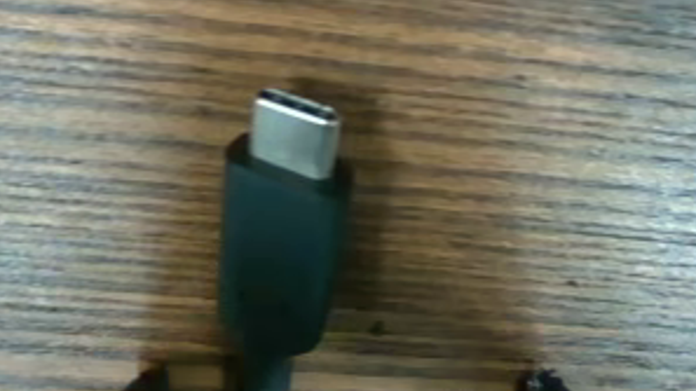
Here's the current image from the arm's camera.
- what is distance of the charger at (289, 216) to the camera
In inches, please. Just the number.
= 3.0
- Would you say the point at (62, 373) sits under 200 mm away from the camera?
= Yes.
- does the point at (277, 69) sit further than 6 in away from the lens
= No.
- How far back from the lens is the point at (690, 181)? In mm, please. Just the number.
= 82
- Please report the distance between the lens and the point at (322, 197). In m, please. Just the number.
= 0.074
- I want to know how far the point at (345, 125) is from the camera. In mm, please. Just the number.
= 76
